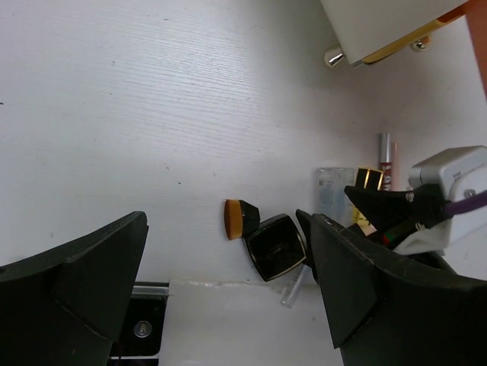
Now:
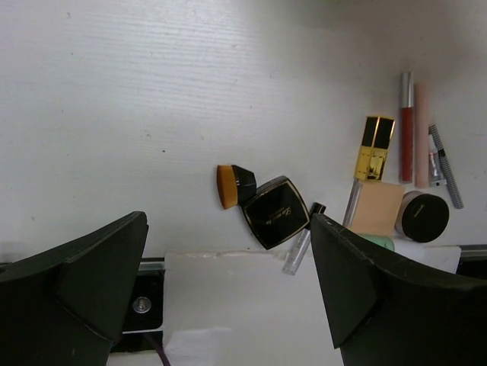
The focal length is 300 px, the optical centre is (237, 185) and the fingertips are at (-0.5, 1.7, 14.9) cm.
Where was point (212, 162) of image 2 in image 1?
[222, 197]
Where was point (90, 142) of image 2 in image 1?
[116, 170]
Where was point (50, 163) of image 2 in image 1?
[76, 186]
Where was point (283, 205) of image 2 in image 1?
[283, 240]
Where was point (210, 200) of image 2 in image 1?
[217, 231]
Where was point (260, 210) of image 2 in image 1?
[262, 244]
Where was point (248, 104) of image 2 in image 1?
[257, 147]
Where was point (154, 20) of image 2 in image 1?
[183, 72]
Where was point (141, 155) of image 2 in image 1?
[158, 185]
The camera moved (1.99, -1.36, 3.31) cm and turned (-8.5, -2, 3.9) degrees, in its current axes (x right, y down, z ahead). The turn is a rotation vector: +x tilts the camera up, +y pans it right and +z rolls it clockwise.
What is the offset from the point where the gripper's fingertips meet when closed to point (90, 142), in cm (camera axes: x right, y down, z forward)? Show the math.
In image 1: (116, 170)
Lens distortion: small
Without the rotation = (116, 170) rotated by (8.5, 2, -3.9) degrees = (124, 133)
Shift in x = 124 - 90 = 34 px
Pixels from centre = 124 - 237 = -113 px
Depth = (focal length × move right - pixels from centre × move ahead) / shift = (300 × 1.99 - (-113) × 3.31) / 34 = (597 - (-374.03)) / 34 = 971.03 / 34 = 28.6 cm
Right of the camera = (x - centre x) × depth / focal length = (90 - 237) × 28.6 / 300 = -14.0 cm
Down from the camera = (y - centre y) × depth / focal length = (142 - 185) × 28.6 / 300 = -4.1 cm
From the fingertips = (right, down, depth) - fingertips = (-14.0, -4.1, 28.6) - (-0.5, 1.7, 14.9) = (-13.5, -5.8, 13.7) cm
Between the fingers? no
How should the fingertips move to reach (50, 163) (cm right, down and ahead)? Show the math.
In image 1: (76, 186)
Lens distortion: small
Without the rotation = (76, 186) rotated by (8.5, 2, -3.9) degrees = (87, 152)
Shift in x = 87 - 50 = 37 px
Pixels from centre = 87 - 237 = -150 px
Depth = (focal length × move right - pixels from centre × move ahead) / shift = (300 × 1.99 - (-150) × 3.31) / 37 = (597 - (-496.5)) / 37 = 1093.5 / 37 = 29.6 cm
Right of the camera ≈ -18.8 cm
Down from the camera ≈ -2.2 cm
From the fingertips = (right, down, depth) - fingertips = (-18.8, -2.2, 29.6) - (-0.5, 1.7, 14.9) = (-18.3, -3.9, 14.7) cm
Between the fingers? no
